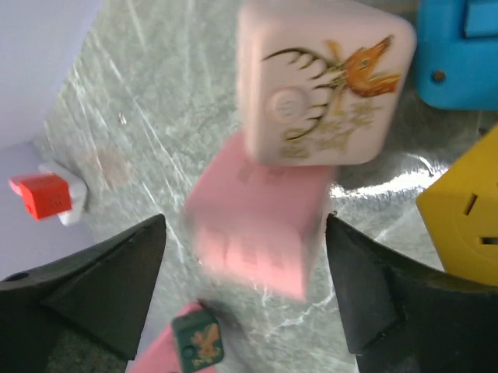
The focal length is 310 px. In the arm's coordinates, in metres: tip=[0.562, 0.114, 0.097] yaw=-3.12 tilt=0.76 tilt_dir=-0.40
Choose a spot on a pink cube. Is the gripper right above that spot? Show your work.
Pink cube: at (257, 215)
Going straight down, the gripper lands at: (325, 164)
Error right in the picture ≈ 0.017 m (measured parallel to the ground, though from here the point appears left of the landing spot)
Error up in the picture ≈ 0.020 m (measured parallel to the ground, though from here the point appears below the landing spot)
Picture right, in the arm's axes = (cos(yaw), sin(yaw)) = (cos(-3.12), sin(-3.12)) = (-1.000, -0.022)
Picture up, in the arm's axes = (-sin(yaw), cos(yaw)) = (0.022, -1.000)
Move = error right · picture right + error up · picture up = 0.017 · (-1.000, -0.022) + 0.020 · (0.022, -1.000) = (-0.017, -0.020) m
New position = tip + move = (0.562, 0.114) + (-0.017, -0.020) = (0.545, 0.094) m
Length of the move = √((-0.017)² + (-0.020)²) = 0.026 m
Lined up (within 0.02 m)? 0.026 ≥ 0.02, so no
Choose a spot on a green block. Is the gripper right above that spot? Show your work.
Green block: at (196, 329)
Going straight down, the gripper lands at: (325, 164)
Error right in the picture ≈ -0.118 m
Error up in the picture ≈ -0.261 m
Picture right, in the arm's axes = (cos(yaw), sin(yaw)) = (cos(-3.12), sin(-3.12)) = (-1.000, -0.022)
Picture up, in the arm's axes = (-sin(yaw), cos(yaw)) = (0.022, -1.000)
Move = error right · picture right + error up · picture up = -0.118 · (-1.000, -0.022) + (-0.261) · (0.022, -1.000) = (0.112, 0.264) m
New position = tip + move = (0.562, 0.114) + (0.112, 0.264) = (0.674, 0.378) m
Length of the move = √(0.112² + 0.264²) = 0.287 m
Lined up (within 0.02 m)? 0.287 ≥ 0.02, so no
